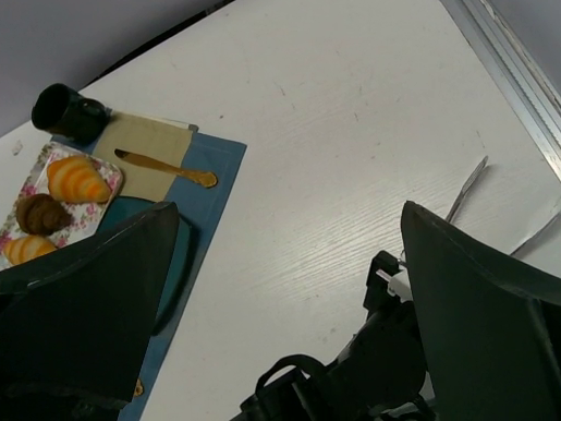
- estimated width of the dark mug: 3 inches
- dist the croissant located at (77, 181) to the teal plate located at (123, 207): 4 inches
